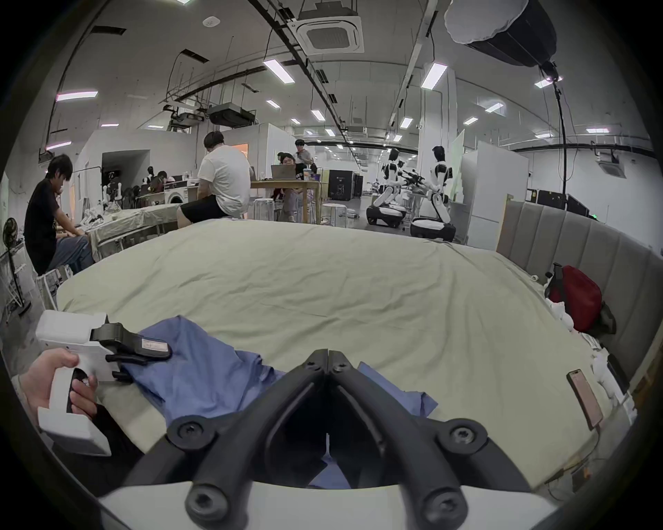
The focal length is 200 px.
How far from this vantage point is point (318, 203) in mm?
2466

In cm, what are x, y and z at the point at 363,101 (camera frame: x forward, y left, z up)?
(591.2, -123.5, 640.4)

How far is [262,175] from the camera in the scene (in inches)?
250.72

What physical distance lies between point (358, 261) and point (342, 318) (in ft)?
1.018

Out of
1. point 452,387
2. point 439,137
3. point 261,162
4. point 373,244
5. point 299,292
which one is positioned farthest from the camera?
point 261,162

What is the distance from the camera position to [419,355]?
0.927 feet

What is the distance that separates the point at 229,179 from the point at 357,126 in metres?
7.717

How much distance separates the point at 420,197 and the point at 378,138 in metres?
5.352

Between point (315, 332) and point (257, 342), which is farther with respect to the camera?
point (315, 332)

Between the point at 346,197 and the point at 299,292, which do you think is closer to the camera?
the point at 299,292

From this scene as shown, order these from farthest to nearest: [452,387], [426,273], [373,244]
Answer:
[373,244], [426,273], [452,387]

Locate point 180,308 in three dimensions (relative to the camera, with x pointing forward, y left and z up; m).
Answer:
(0.332, 0.323, -0.093)

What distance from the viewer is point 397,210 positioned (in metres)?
3.611

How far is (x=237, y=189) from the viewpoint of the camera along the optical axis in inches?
59.58

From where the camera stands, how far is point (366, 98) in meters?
5.681

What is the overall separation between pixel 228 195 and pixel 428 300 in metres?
1.685

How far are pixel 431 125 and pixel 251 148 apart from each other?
6.114 meters

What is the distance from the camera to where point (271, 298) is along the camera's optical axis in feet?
1.352

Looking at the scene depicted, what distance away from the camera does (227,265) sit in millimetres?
549

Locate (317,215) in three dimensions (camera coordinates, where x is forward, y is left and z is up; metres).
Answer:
(2.542, 0.181, 0.663)

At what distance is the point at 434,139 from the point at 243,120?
250.97 inches

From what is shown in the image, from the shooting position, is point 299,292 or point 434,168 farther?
point 434,168

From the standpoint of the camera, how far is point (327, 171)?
7.453 metres
